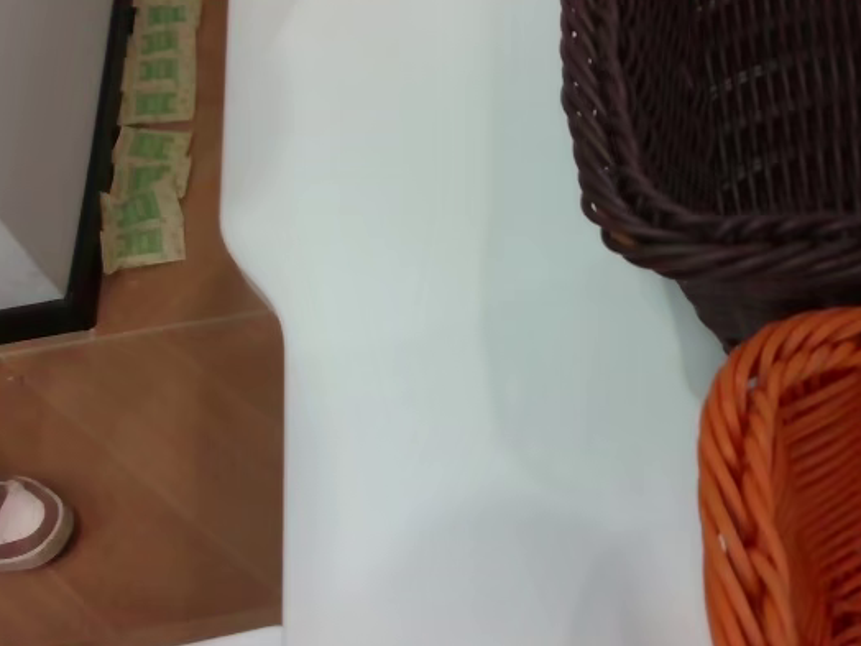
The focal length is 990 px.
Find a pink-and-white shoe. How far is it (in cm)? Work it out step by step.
Pixel: (17, 523)
Edge pixels: (26, 477), (26, 569)
Size in pixels = 569 - 477 = 92 px
Real size ~ 10.7 cm
Distance from the camera = focal length * real size / size in pixels = 990 * 10.7 / 92 = 115.1 cm
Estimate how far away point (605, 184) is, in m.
0.246
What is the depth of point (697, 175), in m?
0.345
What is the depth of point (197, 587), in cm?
110.8
